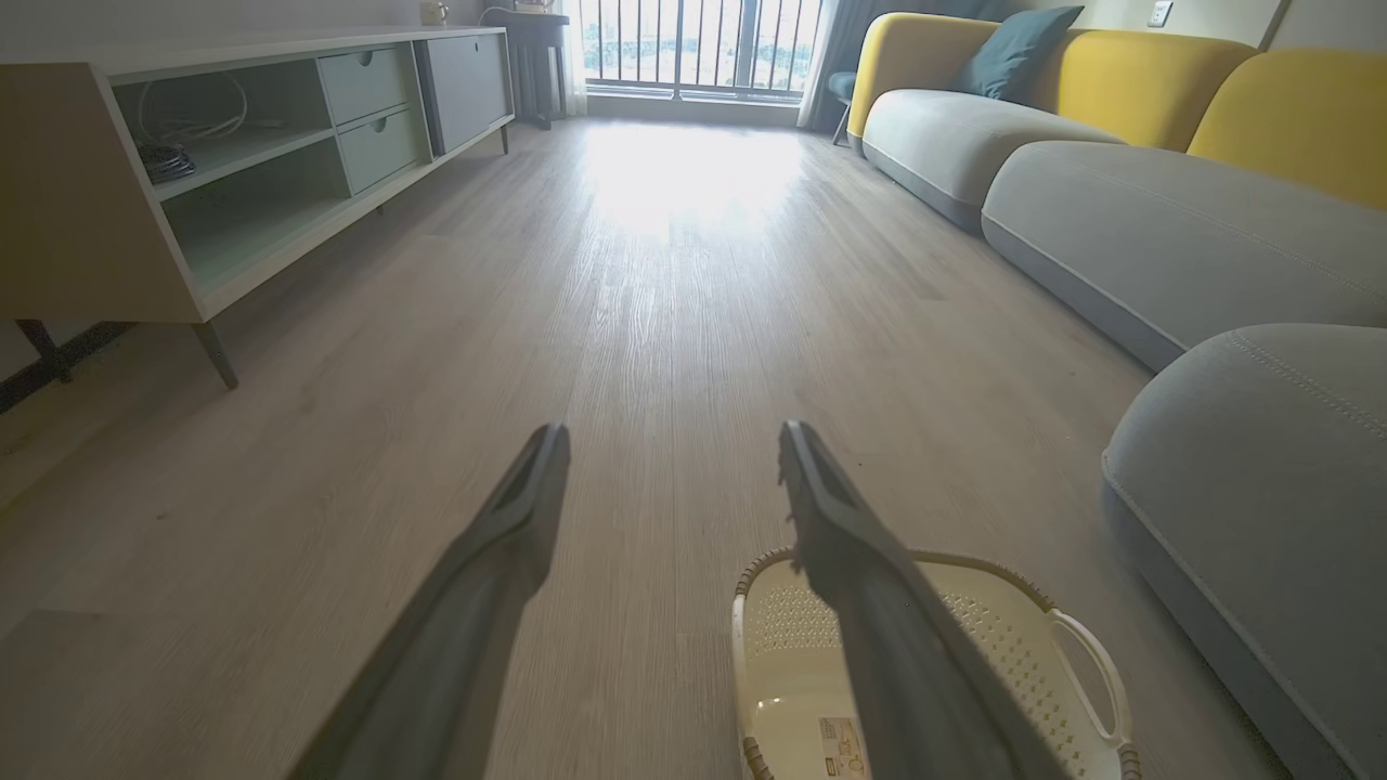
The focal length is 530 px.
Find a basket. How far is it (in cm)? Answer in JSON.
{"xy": [796, 713], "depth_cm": 52.0}
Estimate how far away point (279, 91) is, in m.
1.085
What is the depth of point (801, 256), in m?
1.577
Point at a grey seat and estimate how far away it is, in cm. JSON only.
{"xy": [1244, 458], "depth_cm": 50.1}
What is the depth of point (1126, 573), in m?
0.689
